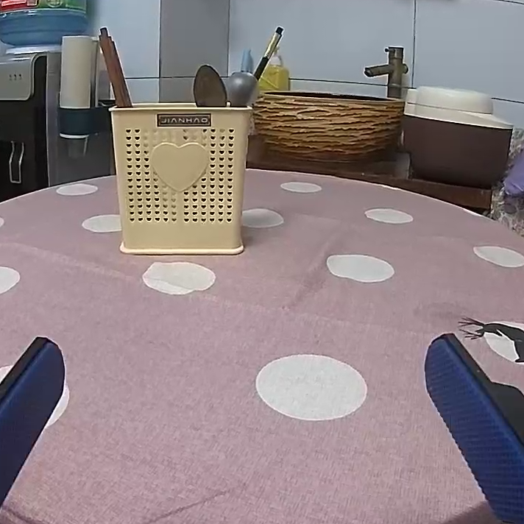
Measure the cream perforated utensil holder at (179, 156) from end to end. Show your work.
Physical span ≈ 15.7 cm
Endpoints: (181, 104), (181, 253)
Apparent span = 253 − 104 = 149 px
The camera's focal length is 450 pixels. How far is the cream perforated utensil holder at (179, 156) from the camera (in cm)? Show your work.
Depth = focal length × physical span / apparent span = 450 × 15.7 / 149 = 47.4 cm
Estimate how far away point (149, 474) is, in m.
0.199
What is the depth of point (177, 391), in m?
0.267
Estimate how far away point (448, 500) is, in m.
0.175
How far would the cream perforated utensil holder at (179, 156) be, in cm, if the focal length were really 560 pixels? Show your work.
Depth = focal length × physical span / apparent span = 560 × 15.7 / 149 = 59.0 cm
